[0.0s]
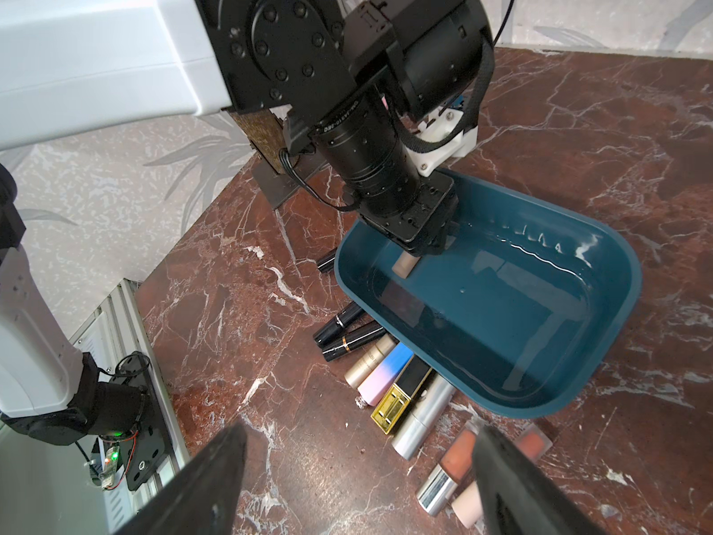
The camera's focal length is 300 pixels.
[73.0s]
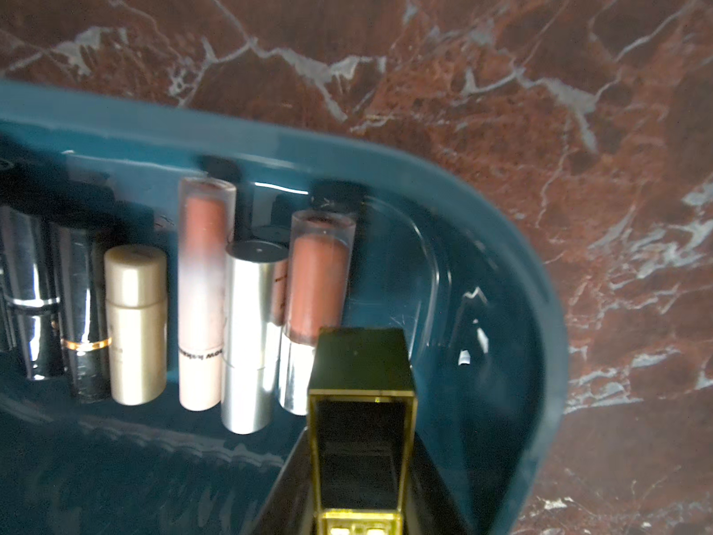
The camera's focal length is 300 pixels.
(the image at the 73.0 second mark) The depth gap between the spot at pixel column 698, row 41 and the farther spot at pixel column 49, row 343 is 3.2 centimeters.
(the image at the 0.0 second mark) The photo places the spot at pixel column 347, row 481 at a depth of 29.5 centimeters.
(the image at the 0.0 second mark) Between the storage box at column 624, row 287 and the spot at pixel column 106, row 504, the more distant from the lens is the spot at pixel column 106, row 504.
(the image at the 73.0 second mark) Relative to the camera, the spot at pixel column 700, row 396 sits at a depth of 13.5 centimeters.
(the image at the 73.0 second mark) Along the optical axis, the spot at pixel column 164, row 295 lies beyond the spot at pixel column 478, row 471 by 3.7 centimeters.
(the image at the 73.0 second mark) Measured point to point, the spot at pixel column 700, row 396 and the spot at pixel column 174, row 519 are 24.7 centimeters apart.
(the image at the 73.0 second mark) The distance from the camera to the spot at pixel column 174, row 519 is 13.9 centimeters.
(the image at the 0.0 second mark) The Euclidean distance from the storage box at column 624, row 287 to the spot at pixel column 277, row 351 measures 36.2 centimeters.
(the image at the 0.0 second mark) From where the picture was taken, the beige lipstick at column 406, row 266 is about 35.4 centimeters away.
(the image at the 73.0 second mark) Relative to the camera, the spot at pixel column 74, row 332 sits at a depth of 12.2 centimeters.
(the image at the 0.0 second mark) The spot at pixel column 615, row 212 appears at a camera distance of 29.8 centimeters.
